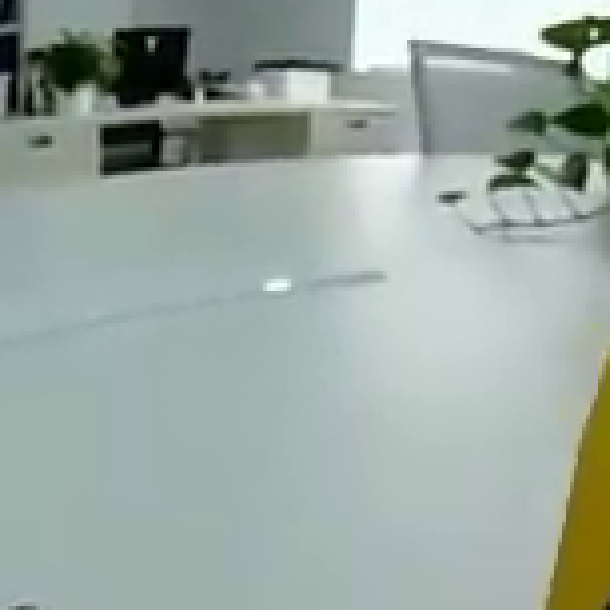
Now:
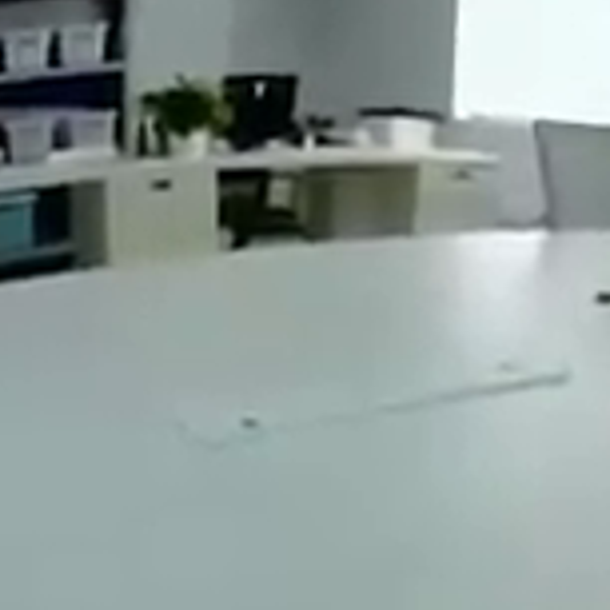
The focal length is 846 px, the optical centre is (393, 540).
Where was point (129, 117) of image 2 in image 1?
[21, 78]
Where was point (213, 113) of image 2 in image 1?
[99, 67]
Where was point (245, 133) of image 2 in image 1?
[134, 88]
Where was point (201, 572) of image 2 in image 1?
out of view
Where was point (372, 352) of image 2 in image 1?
[153, 264]
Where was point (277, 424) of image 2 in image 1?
out of view
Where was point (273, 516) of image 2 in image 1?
out of view
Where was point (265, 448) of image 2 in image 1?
out of view
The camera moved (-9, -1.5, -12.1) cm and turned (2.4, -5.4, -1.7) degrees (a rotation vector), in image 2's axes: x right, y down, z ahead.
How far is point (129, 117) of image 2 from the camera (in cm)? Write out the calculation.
Match in image 1: (21, 78)
Lens distortion: too large to triangulate
Estimated depth: about 447.4 cm
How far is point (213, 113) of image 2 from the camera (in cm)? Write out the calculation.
Match in image 1: (99, 67)
Lens distortion: too large to triangulate
Estimated depth: about 296.8 cm
